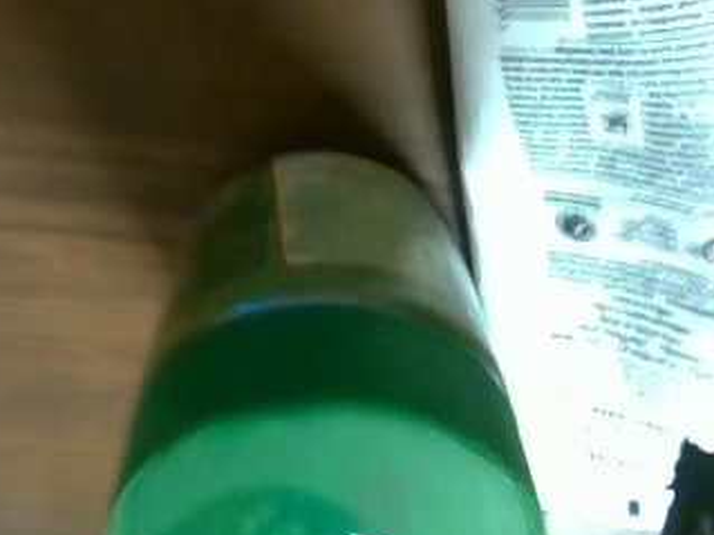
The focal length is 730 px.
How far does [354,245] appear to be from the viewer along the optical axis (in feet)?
0.416

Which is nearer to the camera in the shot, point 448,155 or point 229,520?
point 229,520

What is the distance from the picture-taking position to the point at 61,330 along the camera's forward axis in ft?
0.611

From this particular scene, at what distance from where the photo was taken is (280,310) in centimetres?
11.0

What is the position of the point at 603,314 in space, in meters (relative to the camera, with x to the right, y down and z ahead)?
(0.058, 0.011, 0.181)

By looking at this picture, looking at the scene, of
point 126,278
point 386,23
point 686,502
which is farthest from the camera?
point 126,278

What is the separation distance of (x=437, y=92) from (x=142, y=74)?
0.210 ft

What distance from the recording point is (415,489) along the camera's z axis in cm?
9.7

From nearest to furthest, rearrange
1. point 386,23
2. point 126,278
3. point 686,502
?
point 686,502 < point 386,23 < point 126,278

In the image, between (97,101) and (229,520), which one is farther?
(97,101)

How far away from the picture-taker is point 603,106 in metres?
0.150

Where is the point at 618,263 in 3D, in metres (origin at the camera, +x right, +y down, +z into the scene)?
(0.059, -0.001, 0.172)

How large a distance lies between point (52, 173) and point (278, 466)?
10.3 cm

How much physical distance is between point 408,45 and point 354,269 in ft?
0.193

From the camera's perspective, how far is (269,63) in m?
0.153

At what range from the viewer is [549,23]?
0.142 meters

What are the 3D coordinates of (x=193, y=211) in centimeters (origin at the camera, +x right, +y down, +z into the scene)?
(-3.9, -1.3, 17.0)

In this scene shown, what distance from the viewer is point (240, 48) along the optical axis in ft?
0.495

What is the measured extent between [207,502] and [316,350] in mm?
25

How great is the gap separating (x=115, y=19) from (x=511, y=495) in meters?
0.118

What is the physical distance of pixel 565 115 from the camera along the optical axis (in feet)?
0.500

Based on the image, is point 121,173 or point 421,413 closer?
point 421,413

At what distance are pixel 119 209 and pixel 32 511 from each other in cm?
11.6
